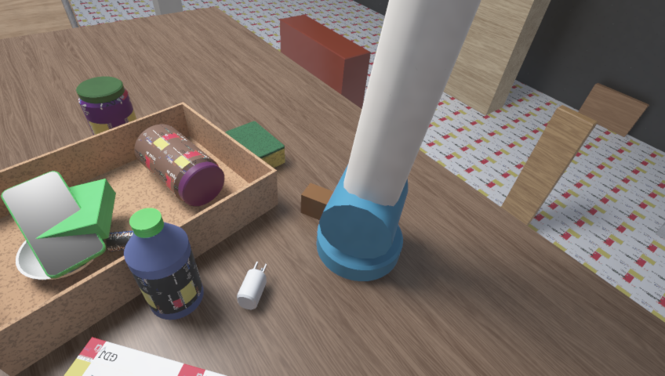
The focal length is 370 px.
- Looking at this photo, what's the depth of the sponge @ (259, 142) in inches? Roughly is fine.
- Approximately 26 inches.
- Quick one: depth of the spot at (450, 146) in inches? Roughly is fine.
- Approximately 93 inches.
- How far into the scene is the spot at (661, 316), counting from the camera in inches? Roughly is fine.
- Approximately 62 inches.
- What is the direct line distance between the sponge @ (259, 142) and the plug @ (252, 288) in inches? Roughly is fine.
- Approximately 12 inches.
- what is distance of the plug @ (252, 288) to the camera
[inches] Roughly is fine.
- Approximately 18 inches.
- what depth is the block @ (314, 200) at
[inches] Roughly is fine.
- Approximately 23 inches.
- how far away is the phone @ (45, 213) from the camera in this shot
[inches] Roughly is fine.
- Approximately 19 inches.
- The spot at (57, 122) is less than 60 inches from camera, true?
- Yes.
